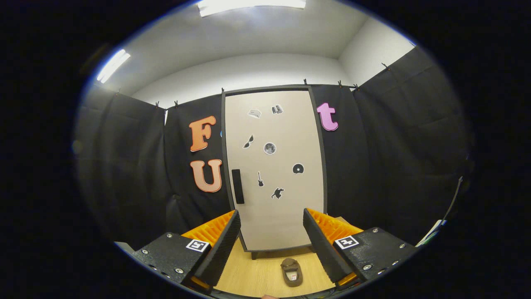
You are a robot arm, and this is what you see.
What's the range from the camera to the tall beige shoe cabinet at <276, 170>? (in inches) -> Roughly 19 in.
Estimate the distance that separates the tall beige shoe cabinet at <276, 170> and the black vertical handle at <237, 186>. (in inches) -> Roughly 6 in.
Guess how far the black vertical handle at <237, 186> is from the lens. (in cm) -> Roughly 45 cm.
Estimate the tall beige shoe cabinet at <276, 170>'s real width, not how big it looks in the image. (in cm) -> Roughly 35 cm.
